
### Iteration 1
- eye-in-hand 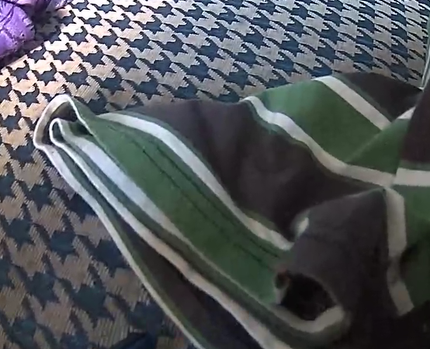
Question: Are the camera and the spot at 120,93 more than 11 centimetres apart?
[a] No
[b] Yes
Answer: [b]

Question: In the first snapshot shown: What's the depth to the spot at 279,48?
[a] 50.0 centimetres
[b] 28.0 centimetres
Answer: [b]


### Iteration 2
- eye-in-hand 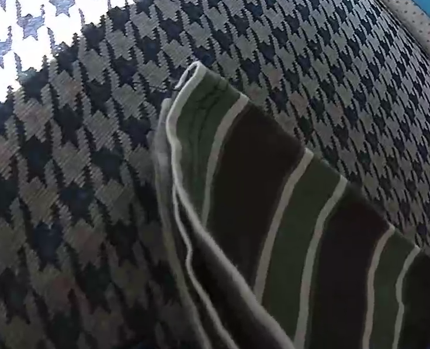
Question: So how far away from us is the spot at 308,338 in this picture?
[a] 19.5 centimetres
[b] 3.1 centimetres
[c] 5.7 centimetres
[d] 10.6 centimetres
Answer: [a]

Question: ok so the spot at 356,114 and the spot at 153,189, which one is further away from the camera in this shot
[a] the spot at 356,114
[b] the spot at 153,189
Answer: [a]


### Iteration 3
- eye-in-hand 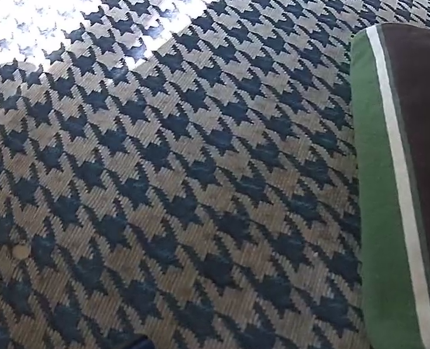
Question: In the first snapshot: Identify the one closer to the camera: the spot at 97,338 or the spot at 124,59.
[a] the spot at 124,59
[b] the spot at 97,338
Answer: [b]

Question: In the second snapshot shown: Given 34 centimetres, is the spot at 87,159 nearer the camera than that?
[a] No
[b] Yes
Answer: [b]

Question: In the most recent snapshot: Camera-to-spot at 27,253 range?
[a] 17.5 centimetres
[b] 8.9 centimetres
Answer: [a]

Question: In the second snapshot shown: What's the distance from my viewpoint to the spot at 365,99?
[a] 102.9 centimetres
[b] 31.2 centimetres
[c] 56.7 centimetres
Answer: [b]

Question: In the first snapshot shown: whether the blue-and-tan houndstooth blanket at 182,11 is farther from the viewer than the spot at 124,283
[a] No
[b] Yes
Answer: [b]

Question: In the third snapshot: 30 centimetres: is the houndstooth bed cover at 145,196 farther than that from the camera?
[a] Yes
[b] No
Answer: [b]

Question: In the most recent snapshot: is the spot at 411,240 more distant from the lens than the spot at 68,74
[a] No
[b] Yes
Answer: [a]

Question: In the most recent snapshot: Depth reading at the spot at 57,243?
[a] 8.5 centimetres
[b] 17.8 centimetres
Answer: [b]

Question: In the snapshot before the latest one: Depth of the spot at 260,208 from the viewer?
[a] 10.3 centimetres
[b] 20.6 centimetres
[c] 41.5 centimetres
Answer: [b]

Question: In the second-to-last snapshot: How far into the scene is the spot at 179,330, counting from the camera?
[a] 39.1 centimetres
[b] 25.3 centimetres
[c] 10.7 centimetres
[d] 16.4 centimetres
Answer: [d]

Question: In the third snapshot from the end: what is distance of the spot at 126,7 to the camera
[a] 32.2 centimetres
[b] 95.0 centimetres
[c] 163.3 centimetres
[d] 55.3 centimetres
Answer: [a]

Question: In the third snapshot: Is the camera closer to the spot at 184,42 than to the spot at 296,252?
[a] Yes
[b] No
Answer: [b]

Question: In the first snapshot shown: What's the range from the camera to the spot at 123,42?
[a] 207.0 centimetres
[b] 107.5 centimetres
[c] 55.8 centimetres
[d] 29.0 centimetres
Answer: [d]

